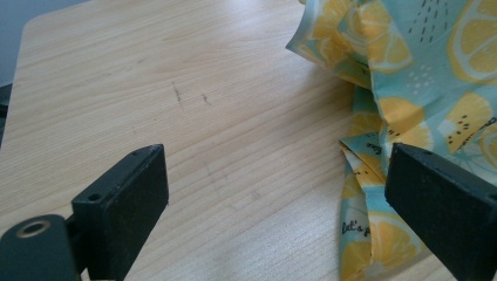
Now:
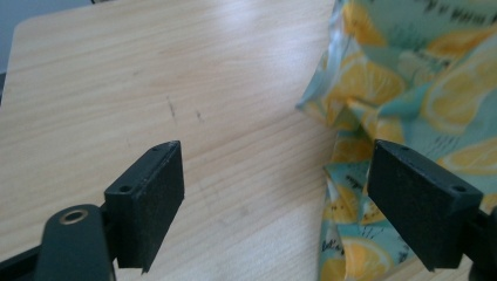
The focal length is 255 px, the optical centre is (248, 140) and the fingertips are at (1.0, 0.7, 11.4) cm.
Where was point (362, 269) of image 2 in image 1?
[391, 252]
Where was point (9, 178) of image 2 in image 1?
[17, 170]
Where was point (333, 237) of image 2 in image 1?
[353, 217]
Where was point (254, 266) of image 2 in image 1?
[268, 253]
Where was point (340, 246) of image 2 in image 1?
[364, 226]
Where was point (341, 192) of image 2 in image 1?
[364, 160]
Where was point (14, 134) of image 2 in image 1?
[22, 126]
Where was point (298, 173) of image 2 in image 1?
[314, 153]
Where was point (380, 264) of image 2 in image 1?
[411, 244]
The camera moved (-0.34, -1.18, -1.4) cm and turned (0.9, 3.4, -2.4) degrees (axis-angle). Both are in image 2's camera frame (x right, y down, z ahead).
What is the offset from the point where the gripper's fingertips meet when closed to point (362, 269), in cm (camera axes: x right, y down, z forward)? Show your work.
Match in image 1: (391, 252)
Lens distortion: small
Corrected for the turn = (391, 252) rotated by (-0.9, -3.4, 2.4) degrees = (368, 259)
Disparity in y = 259 - 269 = -10 px
Pixels from centre = 259 - 140 = 119 px
Depth = (focal length * move down - pixels from centre * move ahead) / disparity = (255 * (-1.18) - 119 * (-1.4)) / (-10) = (-300.9 - (-166.6)) / (-10) = -134.3 / (-10) = 13.4 cm
Right of the camera = (x - centre x) * depth / focal length = (362 - 248) * 13.4 / 255 = 6.0 cm
Down from the camera = (y - centre y) * depth / focal length = (269 - 140) * 13.4 / 255 = 6.8 cm
Offset = (right, down, depth) - fingertips = (6.0, 6.8, 13.4) - (1.0, 0.7, 11.4) = (5.0, 6.1, 2.0) cm
Is that point where the fingertips would close? no
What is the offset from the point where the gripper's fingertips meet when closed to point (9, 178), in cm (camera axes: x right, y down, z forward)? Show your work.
Match in image 1: (17, 170)
Lens distortion: small
Corrected for the turn = (17, 170) rotated by (-0.9, -3.4, 2.4) degrees = (-14, 165)
Disparity in x = -14 - 9 = -23 px
Pixels from centre = -14 - 248 = -262 px
Depth = (focal length * move right - pixels from centre * move ahead) / disparity = (255 * (-0.34) - (-262) * (-1.4)) / (-23) = (-86.7 - 366.8) / (-23) = -453.5 / (-23) = 19.7 cm
Right of the camera: about -18.6 cm
Down from the camera: about 3.0 cm
Offset = (right, down, depth) - fingertips = (-18.6, 3.0, 19.7) - (1.0, 0.7, 11.4) = (-19.6, 2.3, 8.3) cm
Is that point where the fingertips would close? no
